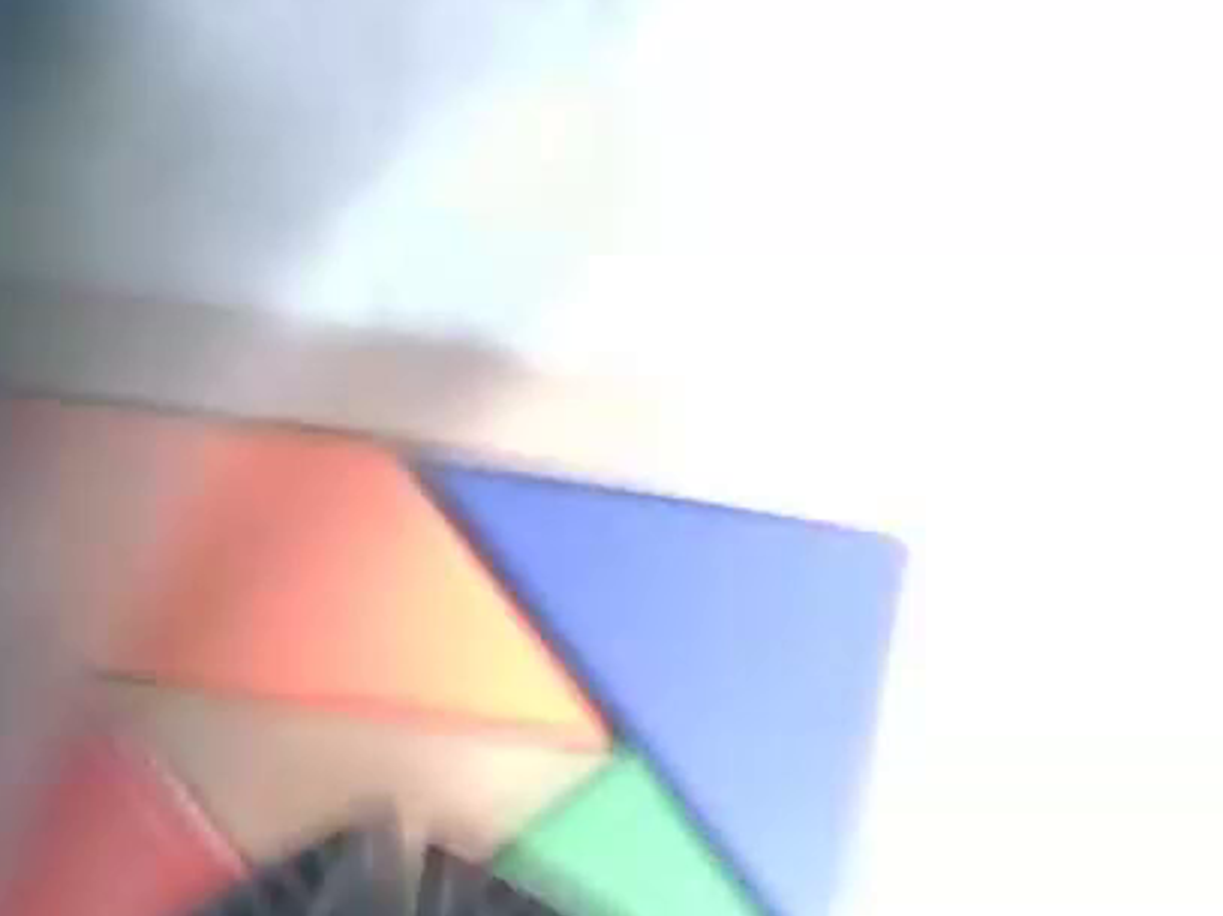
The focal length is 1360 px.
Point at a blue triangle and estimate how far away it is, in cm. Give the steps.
Position in the image: (728, 632)
Opposite edges: (614, 725), (853, 533)
Size in the image = √((853 − 614)² + (725 − 533)²) = 307 px
Actual size ≈ 3.1 cm
Distance from the camera = focal length × actual size / size in the image = 1360 × 3.1 / 307 = 13.7 cm
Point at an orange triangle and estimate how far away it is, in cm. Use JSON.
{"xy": [268, 563], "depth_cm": 14.0}
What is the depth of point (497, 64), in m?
0.13
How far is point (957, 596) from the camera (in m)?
0.14
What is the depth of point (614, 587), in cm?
13.7
